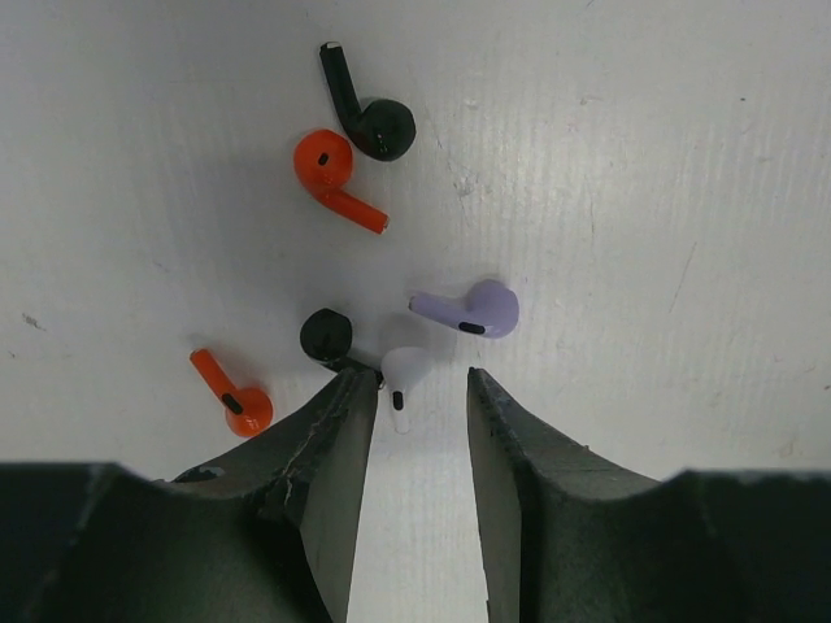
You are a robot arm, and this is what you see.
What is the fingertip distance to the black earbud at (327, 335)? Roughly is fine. approximately 3 cm
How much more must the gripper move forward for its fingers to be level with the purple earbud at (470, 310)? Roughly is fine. approximately 2 cm
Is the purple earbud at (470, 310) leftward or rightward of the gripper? right
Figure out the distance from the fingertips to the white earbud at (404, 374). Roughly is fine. approximately 2 cm
